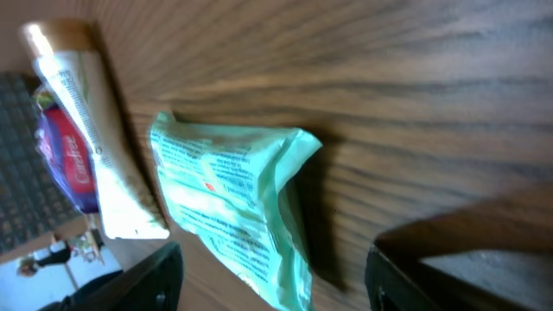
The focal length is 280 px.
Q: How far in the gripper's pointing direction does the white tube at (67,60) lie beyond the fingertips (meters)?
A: Roughly 0.159 m.
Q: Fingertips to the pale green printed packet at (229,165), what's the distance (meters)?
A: The gap is 0.035 m.
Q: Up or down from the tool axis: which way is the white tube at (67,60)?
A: The gripper should go up.
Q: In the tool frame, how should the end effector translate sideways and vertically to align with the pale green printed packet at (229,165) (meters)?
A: Shift 0.016 m left and 0.026 m up.
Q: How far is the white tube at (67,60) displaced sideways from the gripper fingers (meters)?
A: 0.165 m left, approximately.
